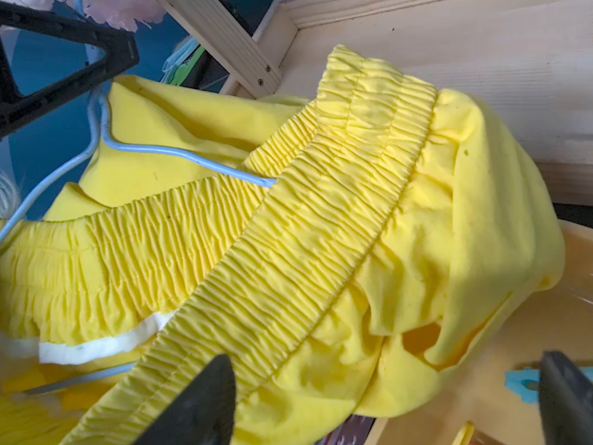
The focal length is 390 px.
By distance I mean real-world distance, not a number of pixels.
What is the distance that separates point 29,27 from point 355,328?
0.199 meters

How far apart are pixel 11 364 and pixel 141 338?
69 millimetres

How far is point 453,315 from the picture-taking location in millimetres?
142

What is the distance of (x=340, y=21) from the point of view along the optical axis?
0.496m

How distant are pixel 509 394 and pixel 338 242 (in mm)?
152

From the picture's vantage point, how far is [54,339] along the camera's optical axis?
239 millimetres

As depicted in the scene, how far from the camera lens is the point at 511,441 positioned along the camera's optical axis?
21.5cm

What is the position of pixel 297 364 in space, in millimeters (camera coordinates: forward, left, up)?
(165, -2, -50)

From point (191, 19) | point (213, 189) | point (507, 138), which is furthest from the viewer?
point (191, 19)

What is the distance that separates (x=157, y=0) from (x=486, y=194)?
1.345ft

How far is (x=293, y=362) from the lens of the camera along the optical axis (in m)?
0.164

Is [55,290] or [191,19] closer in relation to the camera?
[55,290]

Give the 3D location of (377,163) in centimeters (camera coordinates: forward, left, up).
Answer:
(15.4, -3.4, 2.3)

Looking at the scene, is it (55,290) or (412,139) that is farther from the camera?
(55,290)

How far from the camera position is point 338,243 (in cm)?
15.8

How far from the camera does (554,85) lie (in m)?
0.272

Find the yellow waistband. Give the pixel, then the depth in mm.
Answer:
(303, 223), 162 mm

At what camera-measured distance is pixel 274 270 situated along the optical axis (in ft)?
0.539
